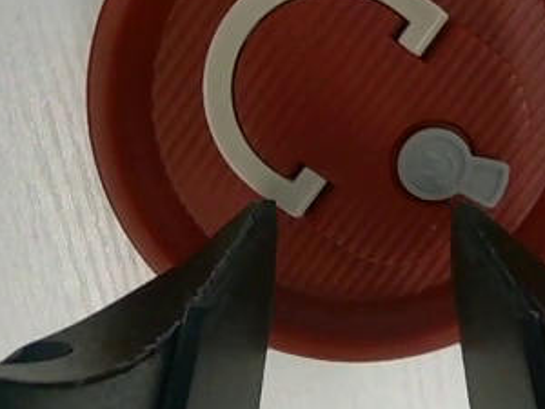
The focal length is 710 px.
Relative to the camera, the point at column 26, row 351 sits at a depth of 82 millimeters.
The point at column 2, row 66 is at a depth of 168 millimeters.
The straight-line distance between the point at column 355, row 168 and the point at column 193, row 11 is 50 millimeters.
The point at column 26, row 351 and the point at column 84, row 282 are 102 millimeters apart.
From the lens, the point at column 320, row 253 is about 169 millimeters away.
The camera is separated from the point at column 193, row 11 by 156 millimeters.
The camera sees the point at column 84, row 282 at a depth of 183 millimeters.
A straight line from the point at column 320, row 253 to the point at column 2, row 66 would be 84 millimeters long.
